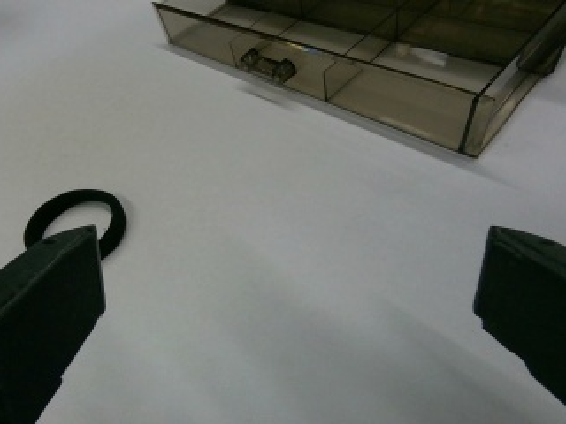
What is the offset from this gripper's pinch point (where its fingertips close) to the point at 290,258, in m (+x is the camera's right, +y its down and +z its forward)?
(0.003, 0.012, 0.036)

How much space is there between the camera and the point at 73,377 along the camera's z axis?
12.8 centimetres

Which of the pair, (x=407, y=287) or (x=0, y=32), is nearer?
(x=407, y=287)

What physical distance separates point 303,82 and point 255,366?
0.484 ft

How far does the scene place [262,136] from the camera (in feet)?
0.652

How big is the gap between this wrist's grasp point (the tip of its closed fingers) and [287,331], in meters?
0.038

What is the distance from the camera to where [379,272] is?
14.1 cm

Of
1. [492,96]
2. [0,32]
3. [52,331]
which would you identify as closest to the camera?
[52,331]

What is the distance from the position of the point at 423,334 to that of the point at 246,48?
0.177m

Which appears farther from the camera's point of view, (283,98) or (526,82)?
(283,98)

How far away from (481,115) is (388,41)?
105mm

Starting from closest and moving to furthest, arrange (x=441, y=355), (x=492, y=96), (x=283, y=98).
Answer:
(x=441, y=355), (x=492, y=96), (x=283, y=98)

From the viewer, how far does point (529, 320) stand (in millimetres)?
77

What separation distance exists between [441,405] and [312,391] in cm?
3.6

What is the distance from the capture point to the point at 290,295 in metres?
0.139

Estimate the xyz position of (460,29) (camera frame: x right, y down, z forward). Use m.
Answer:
(0.098, -0.101, 0.220)

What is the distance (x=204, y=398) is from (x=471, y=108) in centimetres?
14.2

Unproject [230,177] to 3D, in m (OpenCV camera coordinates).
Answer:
(-0.025, -0.016, 0.183)

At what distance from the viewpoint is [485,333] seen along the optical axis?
0.402ft

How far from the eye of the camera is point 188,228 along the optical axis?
6.53 inches

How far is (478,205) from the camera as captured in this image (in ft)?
0.505

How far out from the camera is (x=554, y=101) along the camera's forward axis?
18.5 cm

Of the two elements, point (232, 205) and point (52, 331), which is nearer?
point (52, 331)

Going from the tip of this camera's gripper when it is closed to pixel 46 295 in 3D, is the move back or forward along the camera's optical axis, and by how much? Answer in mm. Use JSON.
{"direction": "back", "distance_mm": 48}

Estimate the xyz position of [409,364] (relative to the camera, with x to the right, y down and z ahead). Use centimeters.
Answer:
(3.8, 4.6, 11.9)

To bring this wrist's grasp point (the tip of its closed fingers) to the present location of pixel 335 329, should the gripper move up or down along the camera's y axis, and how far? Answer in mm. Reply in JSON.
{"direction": "down", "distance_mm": 33}

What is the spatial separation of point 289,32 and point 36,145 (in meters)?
0.180
